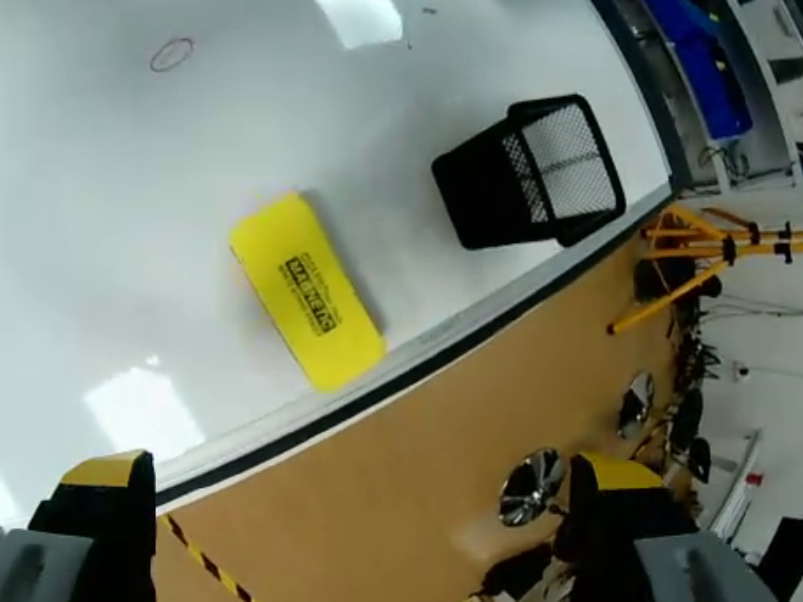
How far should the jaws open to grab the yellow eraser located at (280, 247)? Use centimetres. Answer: 4.8
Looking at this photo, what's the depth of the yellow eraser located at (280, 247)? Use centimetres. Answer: 19.9
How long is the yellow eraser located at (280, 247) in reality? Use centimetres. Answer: 10.9
